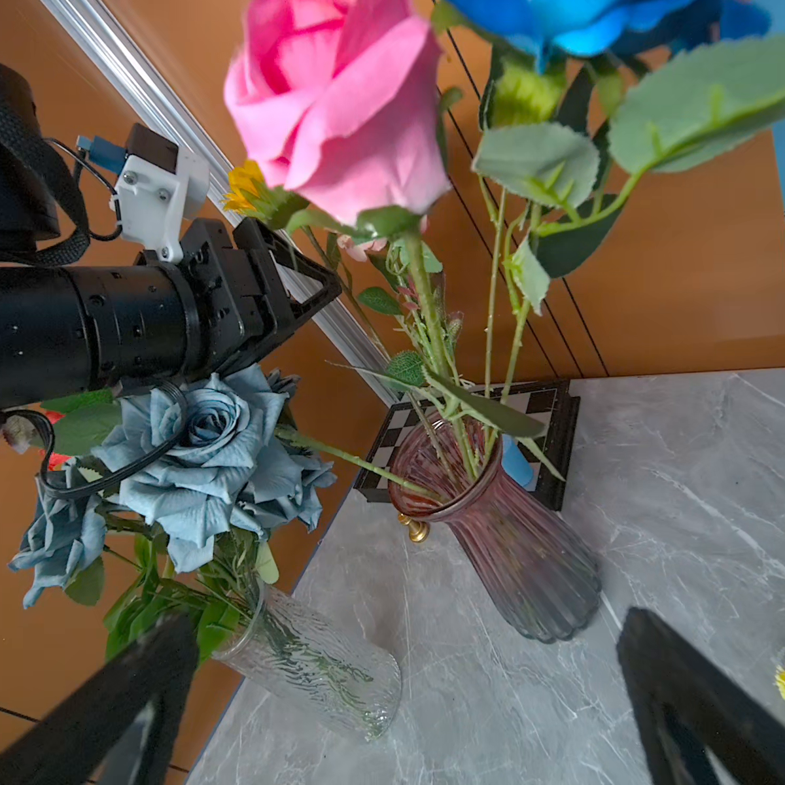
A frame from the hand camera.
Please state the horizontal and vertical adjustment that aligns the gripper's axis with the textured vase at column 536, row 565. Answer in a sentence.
Move the gripper 10.2 cm to the right and 19.3 cm down.

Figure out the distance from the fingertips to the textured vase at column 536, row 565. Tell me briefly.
Looks like 29.2 cm.

